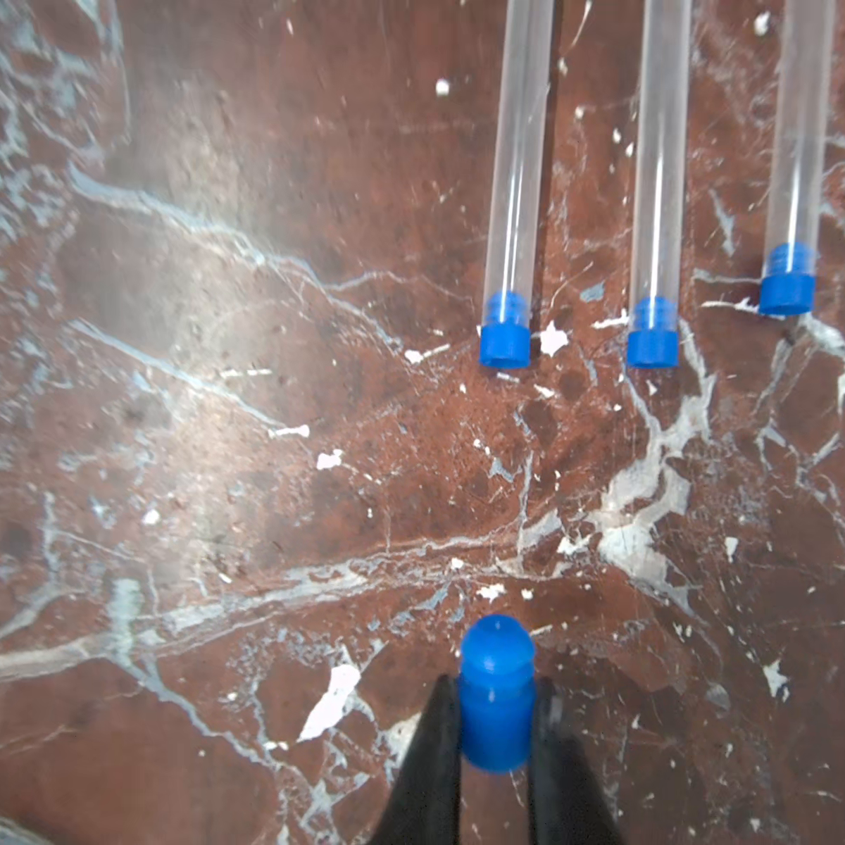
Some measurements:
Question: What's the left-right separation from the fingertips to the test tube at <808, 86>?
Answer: 11 cm to the right

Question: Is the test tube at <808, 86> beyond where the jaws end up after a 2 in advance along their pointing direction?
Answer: yes

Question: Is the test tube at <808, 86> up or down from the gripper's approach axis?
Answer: up

